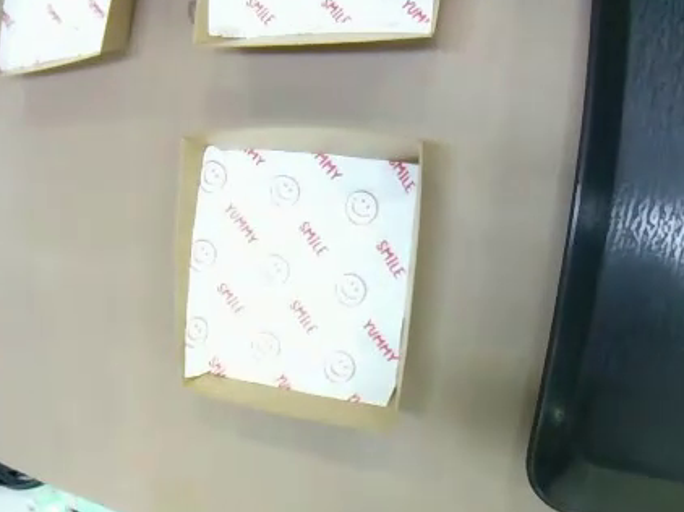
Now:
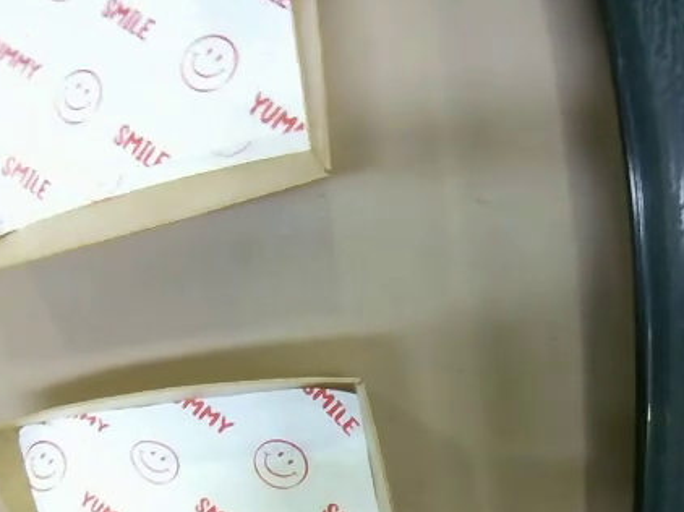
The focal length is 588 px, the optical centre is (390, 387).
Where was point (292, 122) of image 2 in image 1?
[423, 17]
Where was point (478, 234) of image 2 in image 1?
[511, 98]
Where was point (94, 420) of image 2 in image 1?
[256, 156]
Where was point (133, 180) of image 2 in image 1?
[327, 27]
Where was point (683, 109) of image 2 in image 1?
[645, 52]
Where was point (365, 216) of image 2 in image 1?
[451, 74]
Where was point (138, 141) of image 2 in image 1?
[335, 7]
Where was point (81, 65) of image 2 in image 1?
out of view
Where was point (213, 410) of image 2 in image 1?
[332, 163]
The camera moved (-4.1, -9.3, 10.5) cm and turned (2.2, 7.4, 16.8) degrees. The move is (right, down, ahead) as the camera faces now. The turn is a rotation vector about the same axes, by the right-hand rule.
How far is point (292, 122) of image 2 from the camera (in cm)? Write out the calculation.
Match in image 1: (423, 17)
Lens distortion: too large to triangulate
Estimated depth ≈ 15.3 cm
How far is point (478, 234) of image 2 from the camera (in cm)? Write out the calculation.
Match in image 1: (511, 98)
Lens distortion: too large to triangulate
Estimated depth ≈ 16.1 cm
